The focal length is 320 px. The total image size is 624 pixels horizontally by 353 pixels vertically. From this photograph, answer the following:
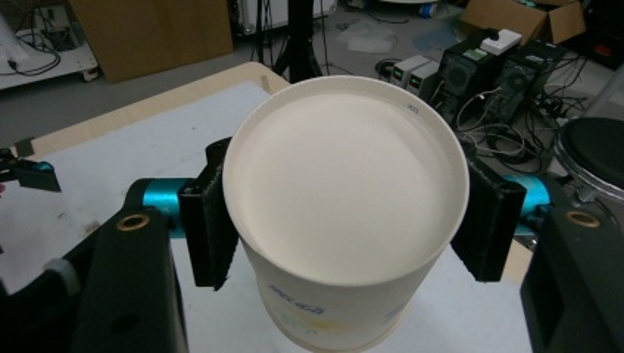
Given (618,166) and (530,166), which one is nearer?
(618,166)

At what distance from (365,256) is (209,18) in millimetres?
1994

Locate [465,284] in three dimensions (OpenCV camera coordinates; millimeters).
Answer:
(171, 120, 352)

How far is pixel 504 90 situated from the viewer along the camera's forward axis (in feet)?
4.716

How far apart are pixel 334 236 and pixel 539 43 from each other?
1844mm

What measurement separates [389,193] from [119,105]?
1837 mm

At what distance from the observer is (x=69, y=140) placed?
0.511 meters

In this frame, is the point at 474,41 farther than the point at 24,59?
No

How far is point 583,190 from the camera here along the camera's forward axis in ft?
3.082

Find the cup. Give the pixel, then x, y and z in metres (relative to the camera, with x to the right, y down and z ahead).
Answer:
[346, 214], at (0.009, 0.009, 0.080)

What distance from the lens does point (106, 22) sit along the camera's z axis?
152.4cm

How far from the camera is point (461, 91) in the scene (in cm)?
137.2

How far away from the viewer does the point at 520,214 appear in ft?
0.257

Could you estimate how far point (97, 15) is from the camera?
4.890 feet

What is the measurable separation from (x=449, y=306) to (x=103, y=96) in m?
1.867

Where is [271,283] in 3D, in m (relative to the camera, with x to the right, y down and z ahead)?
(-0.010, 0.027, 0.081)

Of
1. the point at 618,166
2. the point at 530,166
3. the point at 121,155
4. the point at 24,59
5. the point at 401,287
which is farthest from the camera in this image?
the point at 24,59

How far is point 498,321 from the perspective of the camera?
1.069ft
